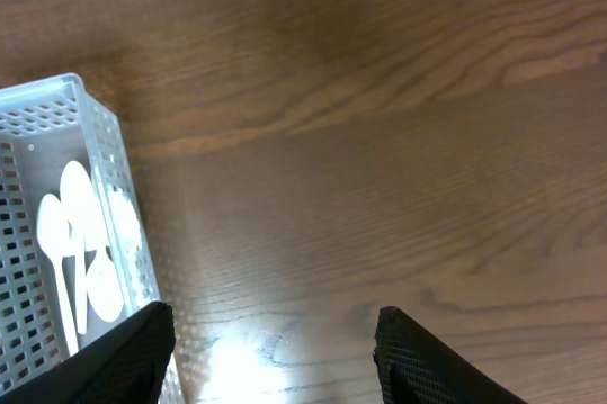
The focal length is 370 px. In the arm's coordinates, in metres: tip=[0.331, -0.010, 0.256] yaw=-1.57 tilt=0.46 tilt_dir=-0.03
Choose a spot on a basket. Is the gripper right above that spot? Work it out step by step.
Basket: pixel (6, 145)
Going straight down, the gripper lands at: (270, 243)
Offset right in the picture ≈ -0.252 m
Offset up in the picture ≈ 0.093 m
Picture right, in the arm's axes = (cos(yaw), sin(yaw)) = (cos(-1.57), sin(-1.57)) = (0.001, -1.000)
Picture up, in the arm's axes = (-sin(yaw), cos(yaw)) = (1.000, 0.001)
Move = offset right · picture right + offset up · picture up = -0.252 · (0.001, -1.000) + 0.093 · (1.000, 0.001) = (0.093, 0.252) m
Goal = tip + move = (0.331, -0.010) + (0.093, 0.252) = (0.424, 0.242) m
Distance to move = √(0.093² + 0.252²) = 0.269 m
Lined up (within 0.02 m)? 0.269 ≥ 0.02, so no
